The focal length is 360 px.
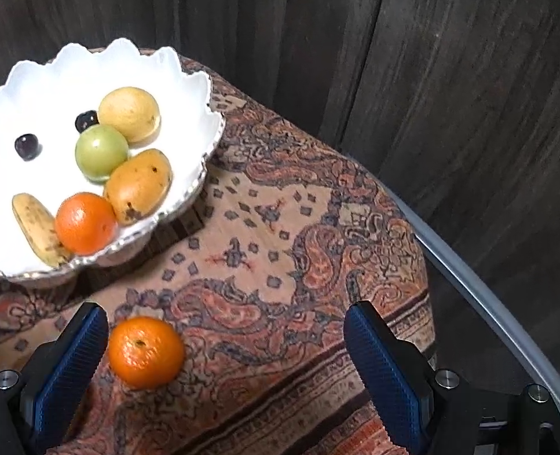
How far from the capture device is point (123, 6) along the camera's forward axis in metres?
0.454

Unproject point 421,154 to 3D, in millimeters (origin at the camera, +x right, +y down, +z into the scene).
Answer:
(146, -71, 338)

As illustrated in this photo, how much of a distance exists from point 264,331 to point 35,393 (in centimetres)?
19.1

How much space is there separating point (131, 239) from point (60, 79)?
0.843 ft

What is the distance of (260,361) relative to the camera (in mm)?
230

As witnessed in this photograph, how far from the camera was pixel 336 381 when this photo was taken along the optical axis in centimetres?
22.8

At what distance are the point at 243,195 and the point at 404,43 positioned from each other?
0.206 m

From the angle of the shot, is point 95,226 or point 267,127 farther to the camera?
point 267,127

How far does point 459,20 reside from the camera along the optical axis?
0.229 m

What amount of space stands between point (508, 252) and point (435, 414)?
0.303m

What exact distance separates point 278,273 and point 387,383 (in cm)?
18.2

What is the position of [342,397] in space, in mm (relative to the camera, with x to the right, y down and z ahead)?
(46, 115, 222)

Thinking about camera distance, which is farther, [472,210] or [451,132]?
[472,210]

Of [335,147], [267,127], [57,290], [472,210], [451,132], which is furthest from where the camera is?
[335,147]

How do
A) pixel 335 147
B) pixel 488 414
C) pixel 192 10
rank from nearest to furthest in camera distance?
pixel 488 414, pixel 335 147, pixel 192 10

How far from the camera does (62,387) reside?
70 millimetres

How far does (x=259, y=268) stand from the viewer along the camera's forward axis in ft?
0.868

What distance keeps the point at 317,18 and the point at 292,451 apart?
0.389m

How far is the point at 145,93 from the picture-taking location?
290mm

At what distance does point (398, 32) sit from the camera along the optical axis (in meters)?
0.279

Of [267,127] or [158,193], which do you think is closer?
[158,193]

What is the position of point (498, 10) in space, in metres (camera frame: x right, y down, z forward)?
(0.175, -0.158, 0.198)

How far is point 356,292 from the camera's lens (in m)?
0.270
